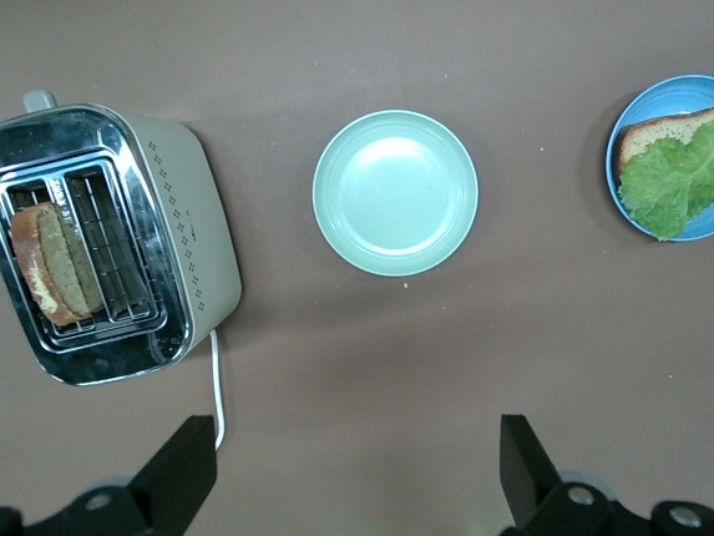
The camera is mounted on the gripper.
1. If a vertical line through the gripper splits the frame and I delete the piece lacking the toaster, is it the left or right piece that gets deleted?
Right
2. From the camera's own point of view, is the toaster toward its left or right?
Left
